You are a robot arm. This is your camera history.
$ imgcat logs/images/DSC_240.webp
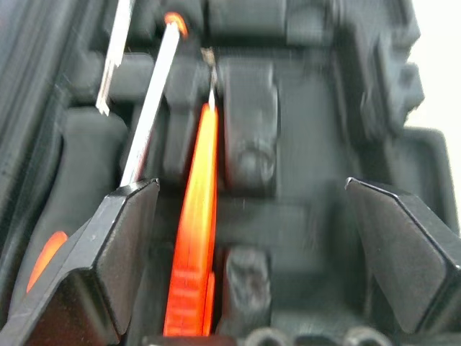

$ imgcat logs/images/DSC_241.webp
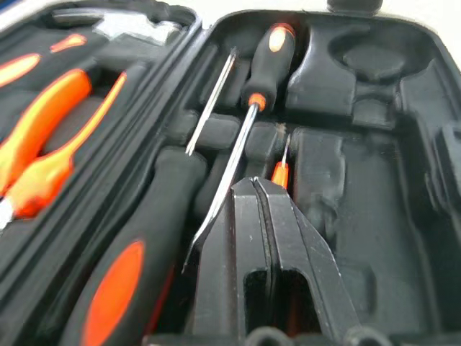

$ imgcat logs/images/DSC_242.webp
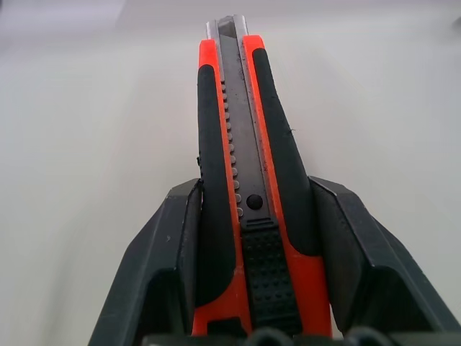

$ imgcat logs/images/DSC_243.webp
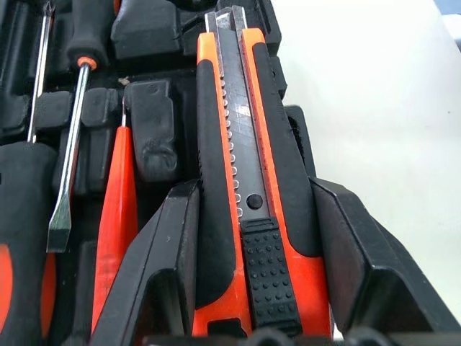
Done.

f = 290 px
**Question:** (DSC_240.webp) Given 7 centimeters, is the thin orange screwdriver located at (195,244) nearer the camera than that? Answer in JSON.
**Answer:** {"value": false}

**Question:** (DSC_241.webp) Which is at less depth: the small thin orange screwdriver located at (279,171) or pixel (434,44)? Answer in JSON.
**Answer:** {"value": "small thin orange screwdriver located at (279,171)"}

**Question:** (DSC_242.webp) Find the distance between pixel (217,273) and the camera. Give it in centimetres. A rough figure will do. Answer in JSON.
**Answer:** {"value_cm": 8}

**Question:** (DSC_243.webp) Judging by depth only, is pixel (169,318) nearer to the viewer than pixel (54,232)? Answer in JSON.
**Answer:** {"value": true}

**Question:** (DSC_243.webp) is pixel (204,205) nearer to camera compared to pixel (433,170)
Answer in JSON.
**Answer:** {"value": true}

